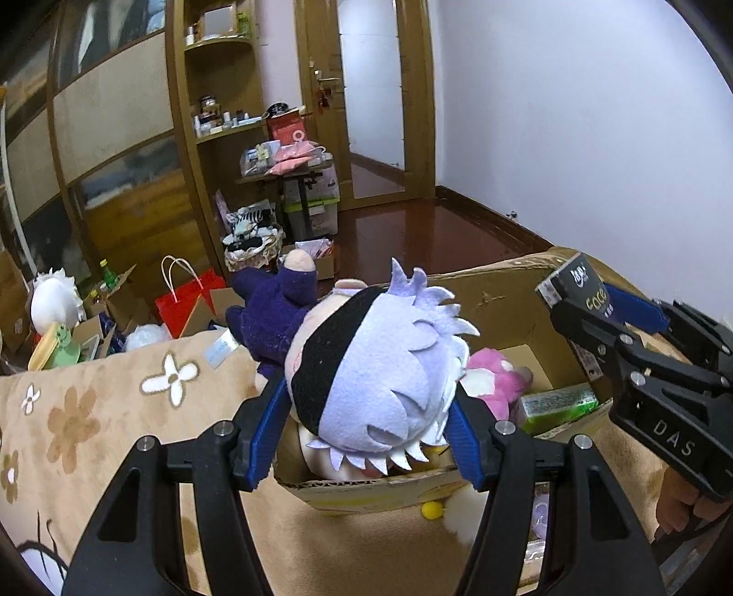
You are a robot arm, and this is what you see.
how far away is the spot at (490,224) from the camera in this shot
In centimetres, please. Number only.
163

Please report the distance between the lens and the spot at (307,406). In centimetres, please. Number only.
9

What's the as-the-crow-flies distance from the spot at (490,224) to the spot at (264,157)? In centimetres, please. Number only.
137

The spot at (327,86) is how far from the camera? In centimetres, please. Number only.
137

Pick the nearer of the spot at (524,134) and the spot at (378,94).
spot at (524,134)

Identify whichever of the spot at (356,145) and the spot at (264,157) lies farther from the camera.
spot at (356,145)

